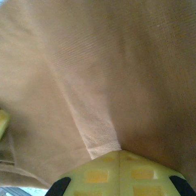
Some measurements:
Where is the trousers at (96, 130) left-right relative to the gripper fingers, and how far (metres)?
Should be 0.018 m left.
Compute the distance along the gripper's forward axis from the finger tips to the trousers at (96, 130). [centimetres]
The trousers at (96, 130): 3.6 cm.
